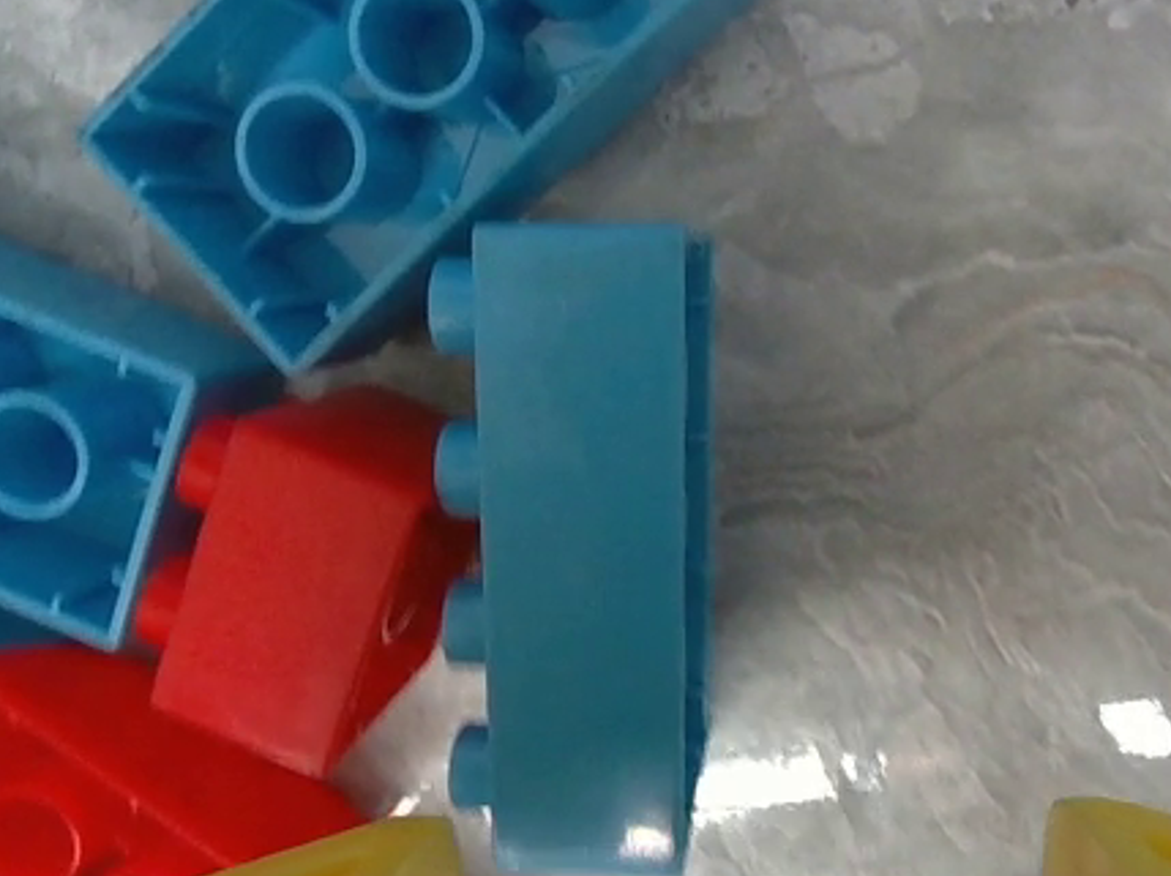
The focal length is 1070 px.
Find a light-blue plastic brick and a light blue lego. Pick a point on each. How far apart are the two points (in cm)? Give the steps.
Light-blue plastic brick: at (36, 397), depth ≈ 10.8 cm
Light blue lego: at (582, 465), depth ≈ 9.8 cm
Difference across the image ≈ 5.8 cm
Depth difference = 10.8 - 9.8 = 1.0 cm
Distance = √(difference across the image² + depth difference²) = √(5.8² + 1.0²) = 5.9 cm
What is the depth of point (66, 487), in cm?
11.4
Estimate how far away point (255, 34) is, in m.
0.106
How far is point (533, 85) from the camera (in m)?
0.115
